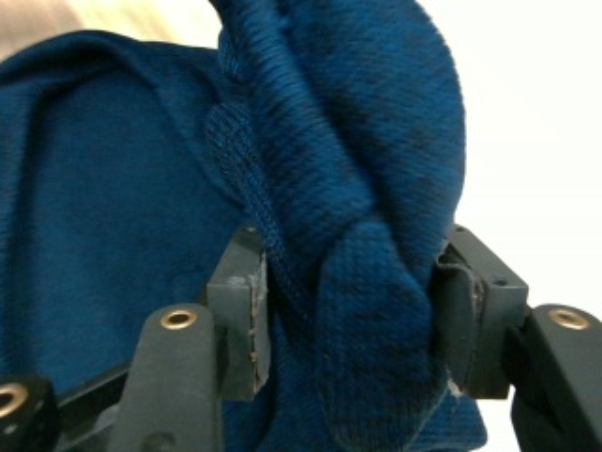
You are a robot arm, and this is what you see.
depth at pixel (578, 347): 6 centimeters
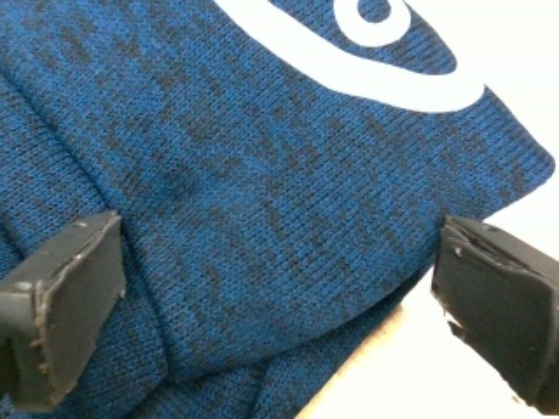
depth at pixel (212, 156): 11 centimeters
